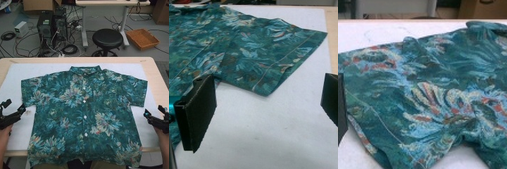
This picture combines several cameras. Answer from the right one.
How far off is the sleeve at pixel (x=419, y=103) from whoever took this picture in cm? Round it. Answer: Around 23 cm.
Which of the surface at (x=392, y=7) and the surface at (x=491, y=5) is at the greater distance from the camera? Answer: The surface at (x=491, y=5).
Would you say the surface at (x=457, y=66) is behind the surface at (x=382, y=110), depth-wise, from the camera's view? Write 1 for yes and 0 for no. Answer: 1
